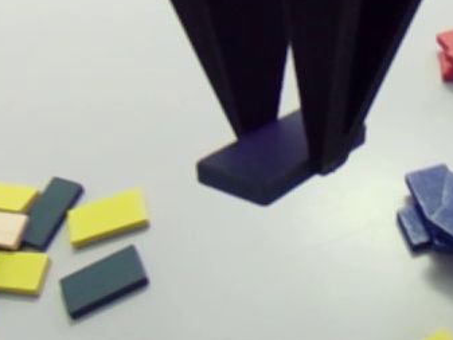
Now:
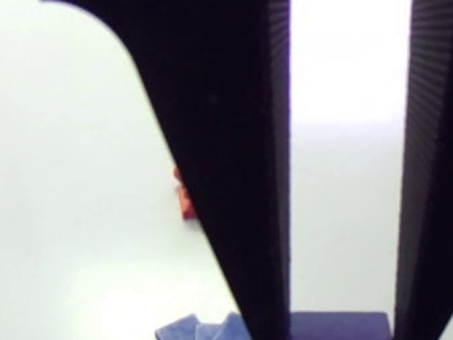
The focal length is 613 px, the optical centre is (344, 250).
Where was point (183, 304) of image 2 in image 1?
[436, 154]
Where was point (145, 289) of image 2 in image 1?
[400, 137]
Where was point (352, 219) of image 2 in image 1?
out of view
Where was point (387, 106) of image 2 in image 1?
out of view
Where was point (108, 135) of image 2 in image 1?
hidden
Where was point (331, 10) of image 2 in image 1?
out of view
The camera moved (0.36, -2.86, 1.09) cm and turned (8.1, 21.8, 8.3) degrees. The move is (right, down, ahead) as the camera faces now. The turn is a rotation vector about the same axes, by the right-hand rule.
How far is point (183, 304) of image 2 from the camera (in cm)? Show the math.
In image 1: (436, 154)
Lens distortion: too large to triangulate
Depth ~ 29.6 cm
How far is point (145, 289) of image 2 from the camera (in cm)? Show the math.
In image 1: (400, 137)
Lens distortion: too large to triangulate
Depth ~ 29.8 cm
